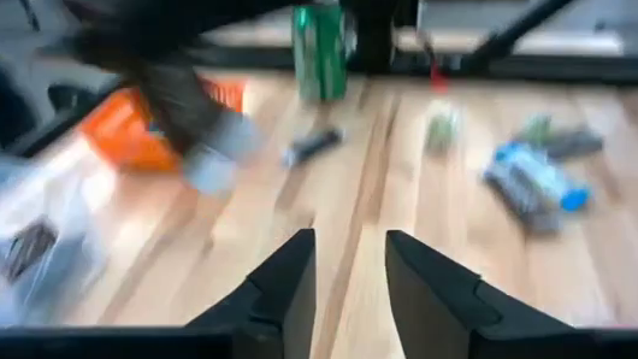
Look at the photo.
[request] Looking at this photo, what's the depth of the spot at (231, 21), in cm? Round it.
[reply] about 13 cm
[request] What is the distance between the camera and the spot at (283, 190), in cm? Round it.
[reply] about 38 cm
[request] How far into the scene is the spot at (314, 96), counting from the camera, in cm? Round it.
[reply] about 50 cm
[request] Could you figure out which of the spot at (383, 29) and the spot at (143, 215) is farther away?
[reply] the spot at (383, 29)
